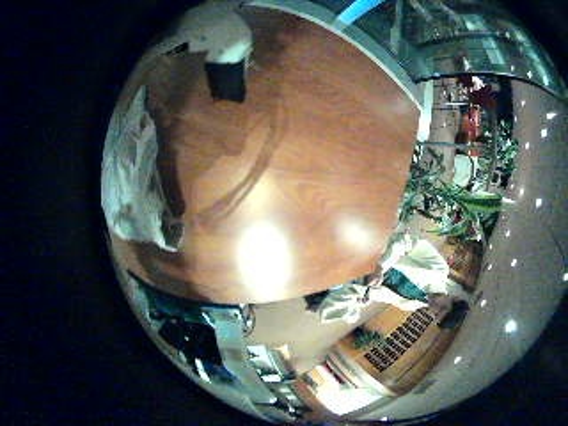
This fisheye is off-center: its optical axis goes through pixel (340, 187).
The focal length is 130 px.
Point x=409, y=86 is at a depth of 695 millimetres.
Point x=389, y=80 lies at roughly 272 millimetres from the camera.
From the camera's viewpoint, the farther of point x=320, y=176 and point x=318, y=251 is point x=318, y=251.
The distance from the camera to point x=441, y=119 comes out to 2248 millimetres.
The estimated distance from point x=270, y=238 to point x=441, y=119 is 3443 millimetres.
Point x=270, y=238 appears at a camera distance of 209 millimetres.
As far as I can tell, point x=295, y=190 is 216 millimetres from the camera.
